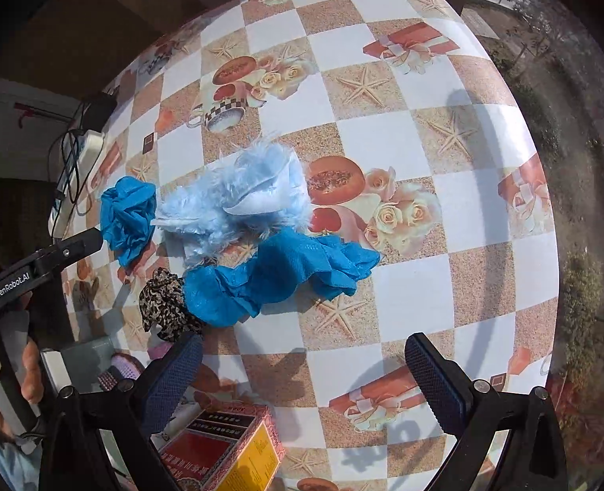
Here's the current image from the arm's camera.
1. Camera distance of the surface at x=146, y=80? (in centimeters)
around 25.2 cm
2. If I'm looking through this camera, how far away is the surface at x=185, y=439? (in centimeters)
around 15.4 cm
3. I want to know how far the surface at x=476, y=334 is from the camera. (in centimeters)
around 16.2 cm
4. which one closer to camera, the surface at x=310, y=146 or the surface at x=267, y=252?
the surface at x=267, y=252
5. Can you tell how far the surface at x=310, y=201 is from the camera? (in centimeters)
around 19.7 cm
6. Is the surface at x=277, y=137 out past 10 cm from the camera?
yes
